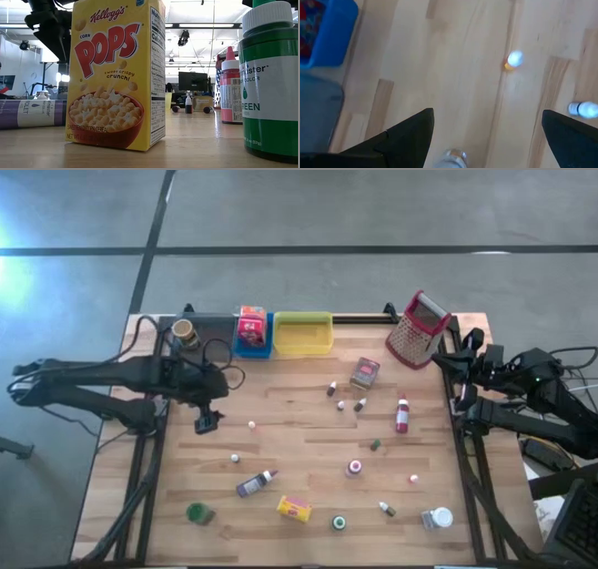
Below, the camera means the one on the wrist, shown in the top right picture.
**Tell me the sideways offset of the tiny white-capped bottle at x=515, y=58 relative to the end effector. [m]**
0.040 metres to the right

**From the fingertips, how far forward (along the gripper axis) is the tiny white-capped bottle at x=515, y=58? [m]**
0.108 metres

